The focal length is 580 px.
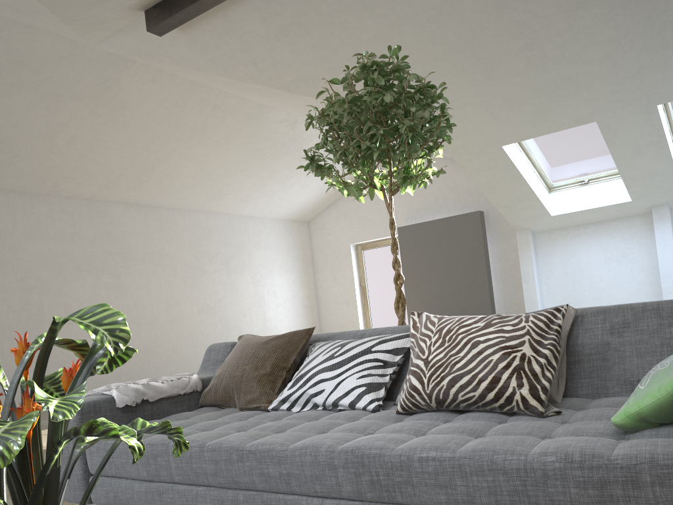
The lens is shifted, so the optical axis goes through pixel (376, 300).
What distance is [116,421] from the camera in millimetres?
2365

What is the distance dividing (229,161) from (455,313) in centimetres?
444

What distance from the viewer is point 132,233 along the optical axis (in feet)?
28.2

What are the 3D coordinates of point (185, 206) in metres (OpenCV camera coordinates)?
(-3.08, -1.51, 9.37)

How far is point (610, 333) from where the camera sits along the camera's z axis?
1916 mm

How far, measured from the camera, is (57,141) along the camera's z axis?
6.77 m

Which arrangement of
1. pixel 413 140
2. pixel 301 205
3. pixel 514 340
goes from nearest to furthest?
pixel 514 340 → pixel 413 140 → pixel 301 205

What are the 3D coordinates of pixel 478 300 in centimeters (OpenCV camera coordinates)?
(170, 0, 980)

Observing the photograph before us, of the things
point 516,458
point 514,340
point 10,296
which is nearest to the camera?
point 516,458

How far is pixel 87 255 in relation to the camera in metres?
7.96

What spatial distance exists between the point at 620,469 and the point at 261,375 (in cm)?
160

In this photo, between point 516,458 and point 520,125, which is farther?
point 520,125

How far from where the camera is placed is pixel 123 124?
6.99 meters

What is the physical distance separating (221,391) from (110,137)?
5.73 meters

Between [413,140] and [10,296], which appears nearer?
[413,140]

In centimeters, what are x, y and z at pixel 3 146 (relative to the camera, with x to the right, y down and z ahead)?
(-415, -172, 648)

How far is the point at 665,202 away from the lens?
24.8 ft

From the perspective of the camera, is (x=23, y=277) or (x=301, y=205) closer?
(x=23, y=277)

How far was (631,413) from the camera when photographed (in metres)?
1.32

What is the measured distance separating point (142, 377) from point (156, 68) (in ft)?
14.1

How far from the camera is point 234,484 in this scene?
179cm

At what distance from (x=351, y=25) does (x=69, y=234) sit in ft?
16.1

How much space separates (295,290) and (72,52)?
20.8 ft
